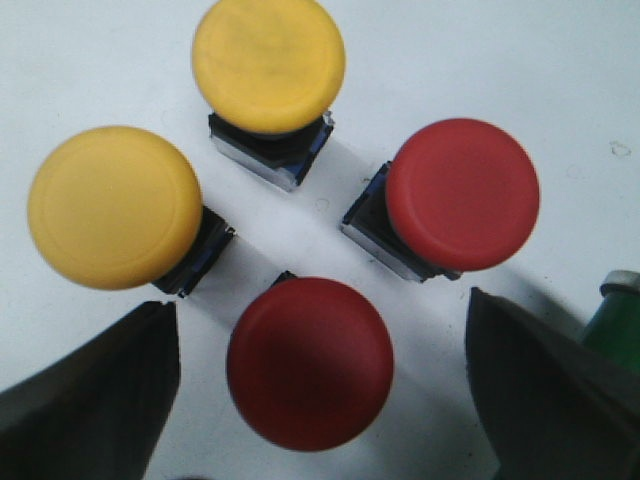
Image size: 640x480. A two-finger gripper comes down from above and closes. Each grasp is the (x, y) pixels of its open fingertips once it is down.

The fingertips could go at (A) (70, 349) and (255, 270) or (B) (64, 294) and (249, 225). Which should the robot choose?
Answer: B

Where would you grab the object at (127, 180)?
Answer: [[87, 321], [201, 132]]

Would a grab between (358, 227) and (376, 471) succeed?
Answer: No

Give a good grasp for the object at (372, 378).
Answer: [[203, 404], [395, 293]]

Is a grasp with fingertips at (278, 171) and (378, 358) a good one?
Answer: No

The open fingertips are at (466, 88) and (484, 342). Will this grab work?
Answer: Yes

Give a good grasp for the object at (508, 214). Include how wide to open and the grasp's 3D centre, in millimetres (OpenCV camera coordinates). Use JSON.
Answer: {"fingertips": [[380, 123], [477, 303]], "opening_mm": 62, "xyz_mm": [32, -2, 149]}

